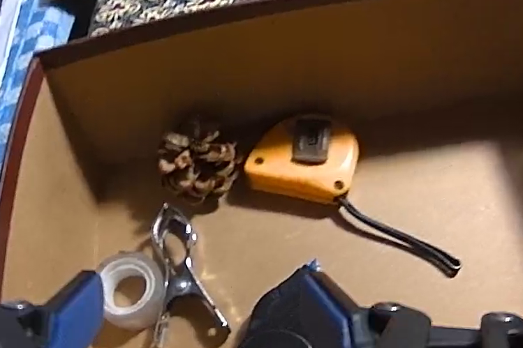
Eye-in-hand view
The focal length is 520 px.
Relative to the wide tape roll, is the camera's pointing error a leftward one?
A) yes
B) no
B)
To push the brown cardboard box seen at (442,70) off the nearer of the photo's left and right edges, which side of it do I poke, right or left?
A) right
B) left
B)
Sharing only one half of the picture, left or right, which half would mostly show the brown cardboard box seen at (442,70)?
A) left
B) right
B)
